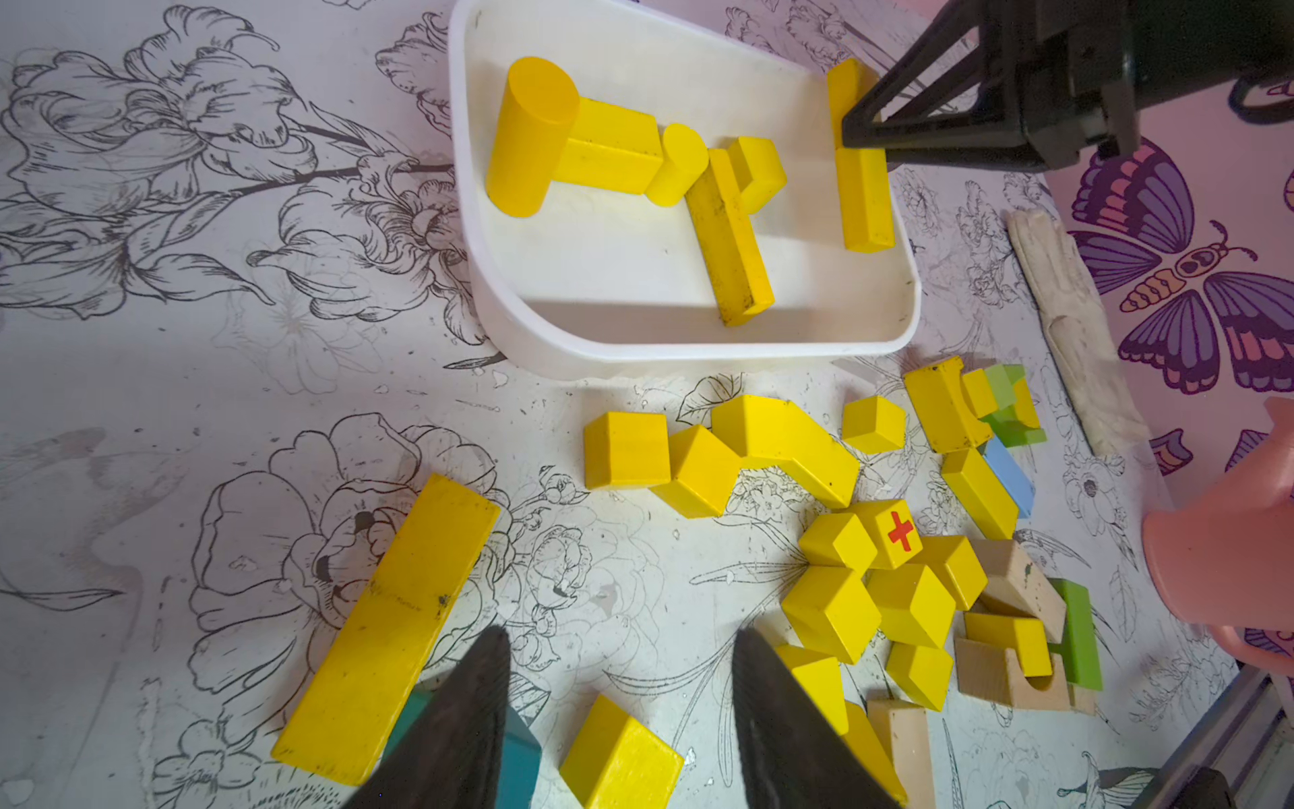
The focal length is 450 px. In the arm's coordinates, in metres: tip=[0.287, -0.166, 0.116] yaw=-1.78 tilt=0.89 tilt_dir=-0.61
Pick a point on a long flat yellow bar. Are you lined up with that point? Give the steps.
Long flat yellow bar: at (392, 623)
Where the gripper would land, going straight down: (513, 610)
Gap right in the picture ≈ -0.045 m
Gap up in the picture ≈ -0.001 m
Picture right, in the arm's axes = (cos(yaw), sin(yaw)) = (cos(-1.78), sin(-1.78)) = (-0.208, -0.978)
Picture up, in the arm's axes = (-sin(yaw), cos(yaw)) = (0.978, -0.208)
Move = gap right · picture right + gap up · picture up = -0.045 · (-0.208, -0.978) + (-0.001) · (0.978, -0.208) = (0.008, 0.044) m
Target = tip + move = (0.287, -0.166) + (0.008, 0.044) = (0.295, -0.122) m
Length of the move = √(0.008² + 0.044²) = 0.045 m
Lined up (within 0.02 m)? 0.045 ≥ 0.02, so no
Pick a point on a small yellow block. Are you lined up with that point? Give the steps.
Small yellow block: at (619, 760)
Where the gripper would land, going straight down: (513, 610)
Gap right in the picture ≈ 0.034 m
Gap up in the picture ≈ -0.046 m
Picture right, in the arm's axes = (cos(yaw), sin(yaw)) = (cos(-1.78), sin(-1.78)) = (-0.208, -0.978)
Picture up, in the arm's axes = (-sin(yaw), cos(yaw)) = (0.978, -0.208)
Move = gap right · picture right + gap up · picture up = 0.034 · (-0.208, -0.978) + (-0.046) · (0.978, -0.208) = (-0.052, -0.024) m
Target = tip + move = (0.287, -0.166) + (-0.052, -0.024) = (0.235, -0.190) m
Length of the move = √((-0.052)² + (-0.024)²) = 0.057 m
Lined up (within 0.02 m)? 0.057 ≥ 0.02, so no
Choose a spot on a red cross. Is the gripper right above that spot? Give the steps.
Red cross: at (895, 534)
Where the gripper would land, going straight down: (513, 610)
Gap right in the picture ≈ 0.200 m
Gap up in the picture ≈ 0.030 m
Picture right, in the arm's axes = (cos(yaw), sin(yaw)) = (cos(-1.78), sin(-1.78)) = (-0.208, -0.978)
Picture up, in the arm's axes = (-sin(yaw), cos(yaw)) = (0.978, -0.208)
Move = gap right · picture right + gap up · picture up = 0.200 · (-0.208, -0.978) + 0.030 · (0.978, -0.208) = (-0.012, -0.202) m
Target = tip + move = (0.287, -0.166) + (-0.012, -0.202) = (0.275, -0.368) m
Length of the move = √((-0.012)² + (-0.202)²) = 0.202 m
Lined up (within 0.02 m)? 0.202 ≥ 0.02, so no
